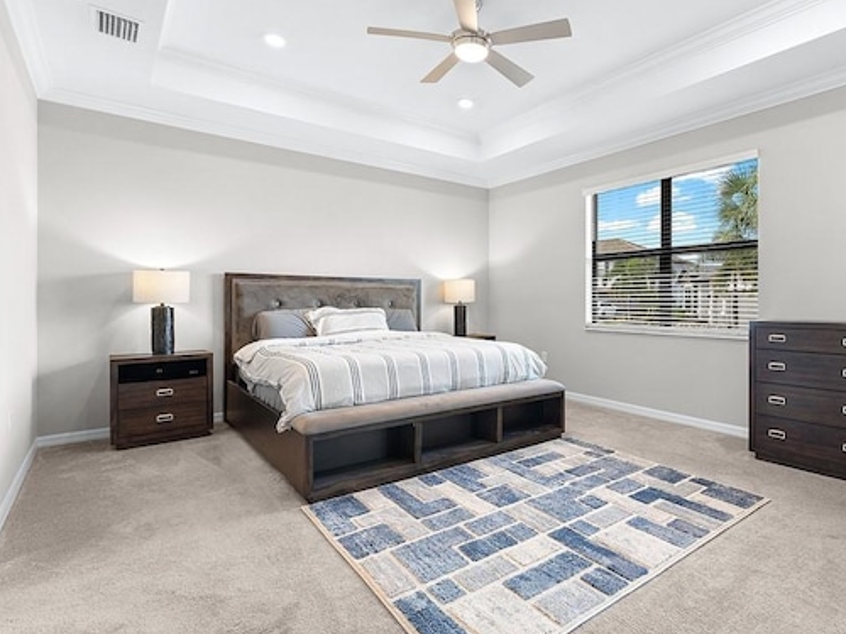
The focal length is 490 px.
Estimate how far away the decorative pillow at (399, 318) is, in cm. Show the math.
Edges: (386, 319), (417, 320)
True size ≈ 32.3 cm
Apparent size = sqrt((417 - 386)^2 + (320 - 319)^2) = 31 px
Depth = focal length * true size / apparent size = 490 * 32.3 / 31 = 510.5 cm
